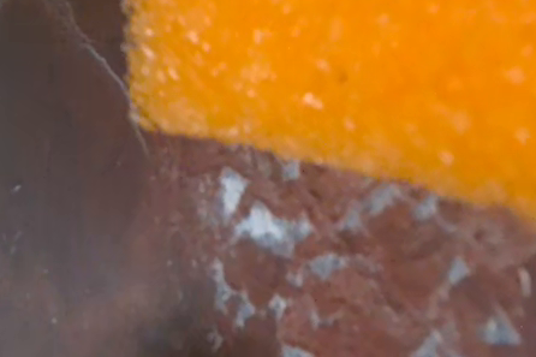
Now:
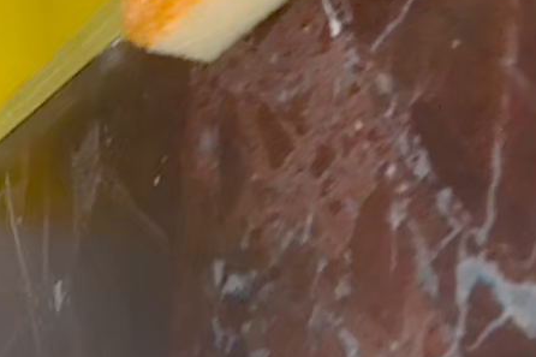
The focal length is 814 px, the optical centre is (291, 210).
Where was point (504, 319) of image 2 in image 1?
out of view
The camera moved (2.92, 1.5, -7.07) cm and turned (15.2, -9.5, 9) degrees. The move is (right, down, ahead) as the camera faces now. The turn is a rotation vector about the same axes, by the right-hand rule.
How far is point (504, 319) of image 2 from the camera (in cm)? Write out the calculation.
In image 1: out of view, so can't triangulate
Depth ≈ 11.4 cm
